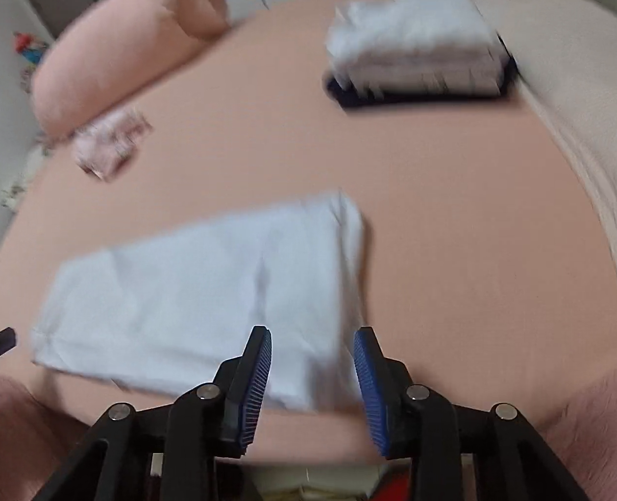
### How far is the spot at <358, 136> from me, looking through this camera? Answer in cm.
29.7cm

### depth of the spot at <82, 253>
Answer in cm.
37.9cm

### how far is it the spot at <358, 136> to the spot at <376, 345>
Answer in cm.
24.6cm

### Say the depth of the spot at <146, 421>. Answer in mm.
68mm

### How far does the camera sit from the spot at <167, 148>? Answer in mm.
441mm

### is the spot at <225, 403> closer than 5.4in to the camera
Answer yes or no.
Yes

